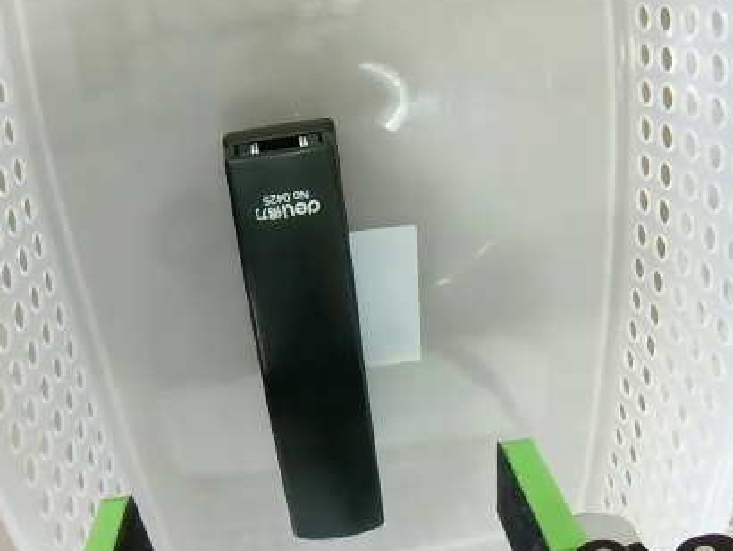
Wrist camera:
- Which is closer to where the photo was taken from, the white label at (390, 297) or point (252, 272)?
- Point (252, 272), I think.
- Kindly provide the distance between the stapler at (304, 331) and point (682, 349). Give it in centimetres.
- The distance is about 12.1 cm.
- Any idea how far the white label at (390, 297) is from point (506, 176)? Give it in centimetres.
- roughly 5.5 cm
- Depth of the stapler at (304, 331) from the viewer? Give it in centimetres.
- Maybe 16.6 cm.
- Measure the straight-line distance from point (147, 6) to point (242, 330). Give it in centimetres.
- About 10.7 cm apart.
